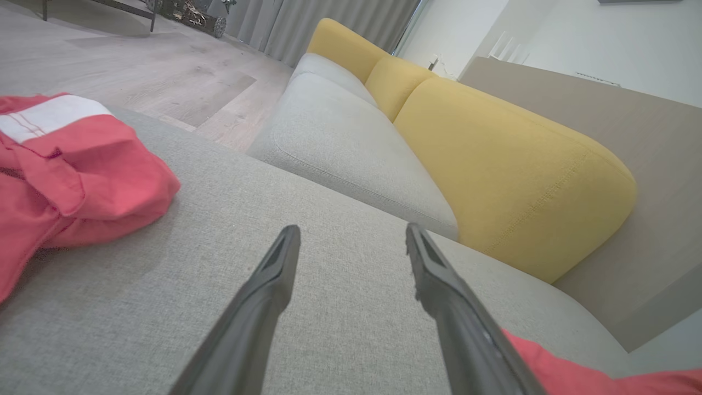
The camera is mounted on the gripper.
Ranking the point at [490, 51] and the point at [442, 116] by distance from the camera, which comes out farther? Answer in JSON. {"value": "point at [490, 51]"}
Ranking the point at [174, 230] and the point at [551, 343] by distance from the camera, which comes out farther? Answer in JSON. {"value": "point at [551, 343]"}
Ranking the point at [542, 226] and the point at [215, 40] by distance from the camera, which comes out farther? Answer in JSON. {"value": "point at [215, 40]"}
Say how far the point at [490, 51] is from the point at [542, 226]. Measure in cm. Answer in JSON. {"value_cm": 150.6}
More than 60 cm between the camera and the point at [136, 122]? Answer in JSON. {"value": false}
